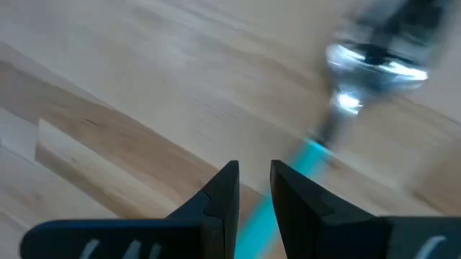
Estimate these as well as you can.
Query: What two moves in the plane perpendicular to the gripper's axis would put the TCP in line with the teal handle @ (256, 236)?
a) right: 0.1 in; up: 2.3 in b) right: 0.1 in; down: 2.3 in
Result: b)
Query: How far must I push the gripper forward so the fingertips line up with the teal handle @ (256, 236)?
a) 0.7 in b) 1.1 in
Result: a)
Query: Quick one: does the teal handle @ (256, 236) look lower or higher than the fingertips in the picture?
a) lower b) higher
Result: a)
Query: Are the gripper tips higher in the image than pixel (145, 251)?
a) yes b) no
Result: a)
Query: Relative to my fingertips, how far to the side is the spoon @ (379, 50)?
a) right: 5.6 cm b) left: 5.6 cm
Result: a)
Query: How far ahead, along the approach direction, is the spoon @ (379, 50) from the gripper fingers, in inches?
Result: 0.6 in
